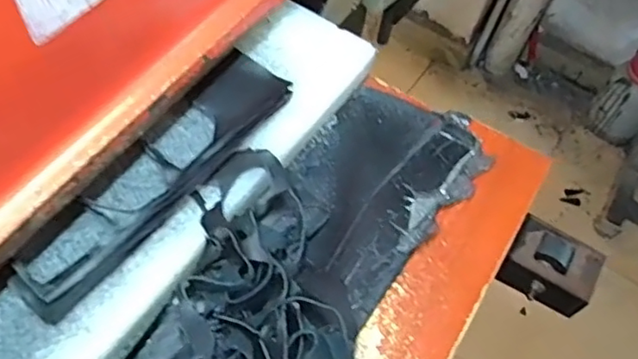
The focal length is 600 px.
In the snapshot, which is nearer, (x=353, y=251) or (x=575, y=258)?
(x=353, y=251)

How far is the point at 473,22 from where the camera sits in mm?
1959

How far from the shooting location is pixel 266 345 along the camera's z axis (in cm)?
46.1

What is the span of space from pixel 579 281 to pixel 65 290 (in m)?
0.464

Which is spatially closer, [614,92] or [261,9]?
[261,9]

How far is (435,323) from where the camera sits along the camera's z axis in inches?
19.70

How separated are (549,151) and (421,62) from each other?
534 mm

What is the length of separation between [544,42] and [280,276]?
1.813m

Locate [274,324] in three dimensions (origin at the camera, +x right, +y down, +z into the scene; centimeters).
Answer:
(-3.6, 11.6, 47.9)

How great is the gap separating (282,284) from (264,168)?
11.0 centimetres

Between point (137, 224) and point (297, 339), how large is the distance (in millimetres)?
160

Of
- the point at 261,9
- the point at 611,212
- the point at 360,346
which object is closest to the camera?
the point at 360,346

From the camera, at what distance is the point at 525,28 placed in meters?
1.980

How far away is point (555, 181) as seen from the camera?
185.6 centimetres

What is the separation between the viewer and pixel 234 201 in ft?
1.736

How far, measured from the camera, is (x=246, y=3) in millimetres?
565

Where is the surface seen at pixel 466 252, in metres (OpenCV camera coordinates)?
(0.133, 0.066, 0.537)

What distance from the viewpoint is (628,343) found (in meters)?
1.623

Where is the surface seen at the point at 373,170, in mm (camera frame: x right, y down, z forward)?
(54, -9, 589)

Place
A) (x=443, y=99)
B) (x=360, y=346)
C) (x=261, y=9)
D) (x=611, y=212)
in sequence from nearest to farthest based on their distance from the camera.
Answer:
(x=360, y=346), (x=261, y=9), (x=611, y=212), (x=443, y=99)

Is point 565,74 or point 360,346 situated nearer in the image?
point 360,346

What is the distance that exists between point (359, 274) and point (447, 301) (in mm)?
78

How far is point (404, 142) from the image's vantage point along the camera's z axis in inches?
23.82
